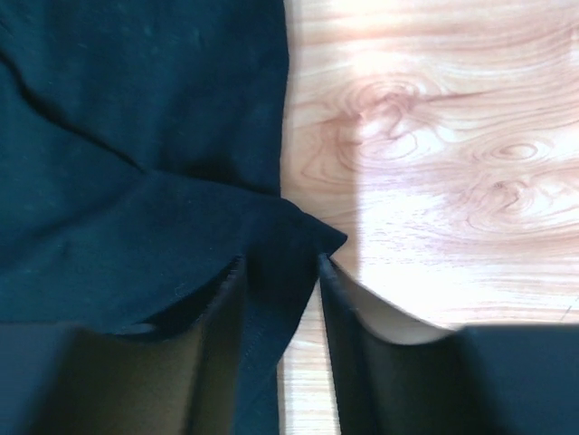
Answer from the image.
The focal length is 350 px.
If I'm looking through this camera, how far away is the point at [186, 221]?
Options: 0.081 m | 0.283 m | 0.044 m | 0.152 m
0.152 m
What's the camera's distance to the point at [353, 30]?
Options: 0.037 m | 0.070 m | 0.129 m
0.129 m
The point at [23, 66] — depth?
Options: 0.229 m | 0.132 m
0.132 m
